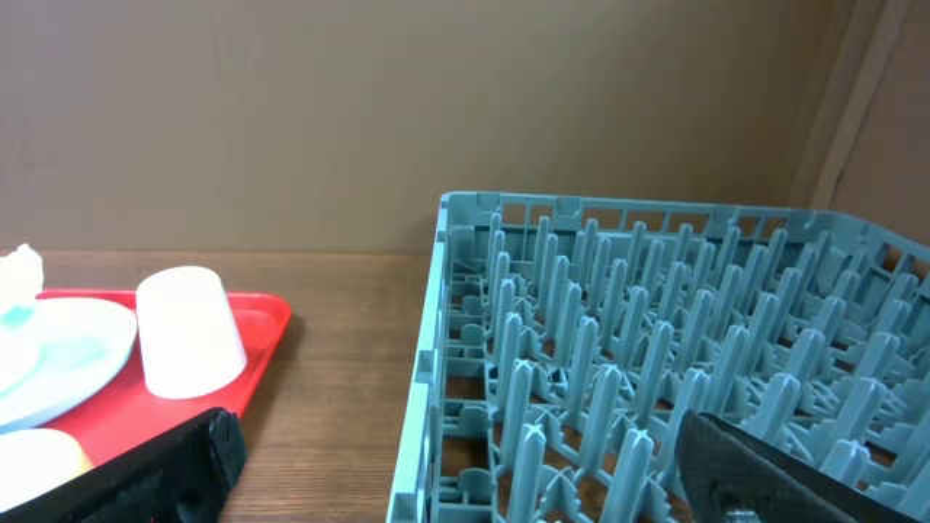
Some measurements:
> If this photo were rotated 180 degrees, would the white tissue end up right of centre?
Yes.
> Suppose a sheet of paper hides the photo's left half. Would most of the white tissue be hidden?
Yes.
